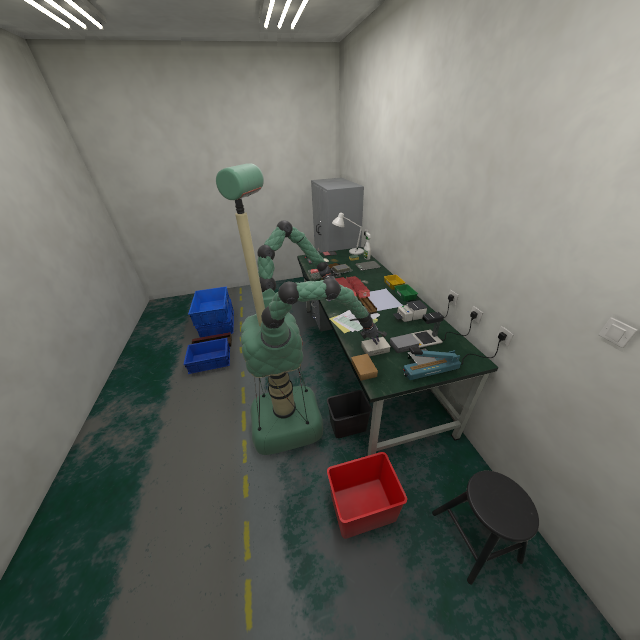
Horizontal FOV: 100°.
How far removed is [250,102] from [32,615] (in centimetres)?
430.1

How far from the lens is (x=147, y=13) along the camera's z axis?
2.021 m

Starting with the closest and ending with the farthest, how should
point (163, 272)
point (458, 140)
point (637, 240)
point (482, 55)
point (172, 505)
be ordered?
point (637, 240)
point (482, 55)
point (458, 140)
point (172, 505)
point (163, 272)

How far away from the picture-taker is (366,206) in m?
2.979

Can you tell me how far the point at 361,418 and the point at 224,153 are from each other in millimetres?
3309

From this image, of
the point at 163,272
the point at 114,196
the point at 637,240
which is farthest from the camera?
the point at 163,272

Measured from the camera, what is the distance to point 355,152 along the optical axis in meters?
3.006

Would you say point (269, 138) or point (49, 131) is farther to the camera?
point (269, 138)

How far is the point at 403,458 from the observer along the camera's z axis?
6.187 feet

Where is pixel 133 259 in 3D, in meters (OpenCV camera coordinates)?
(-2.498, -0.810, 3.573)

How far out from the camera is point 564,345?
3.951ft

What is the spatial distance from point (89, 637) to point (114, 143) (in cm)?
395.7

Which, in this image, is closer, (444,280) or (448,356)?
(448,356)

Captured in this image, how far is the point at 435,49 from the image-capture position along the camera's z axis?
1.622 metres

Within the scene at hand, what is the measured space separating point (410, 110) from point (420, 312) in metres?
1.480

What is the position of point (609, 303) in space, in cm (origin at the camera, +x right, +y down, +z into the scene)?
(110.5, -6.3, 101.9)

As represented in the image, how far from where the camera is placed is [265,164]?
3353 millimetres

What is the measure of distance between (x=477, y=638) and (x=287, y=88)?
4.562 meters

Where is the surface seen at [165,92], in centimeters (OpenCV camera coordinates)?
(-160.9, -236.9, 277.9)

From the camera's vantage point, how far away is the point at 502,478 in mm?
1341

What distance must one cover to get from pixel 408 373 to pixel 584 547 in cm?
113.2

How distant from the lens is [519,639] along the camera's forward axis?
3.952ft
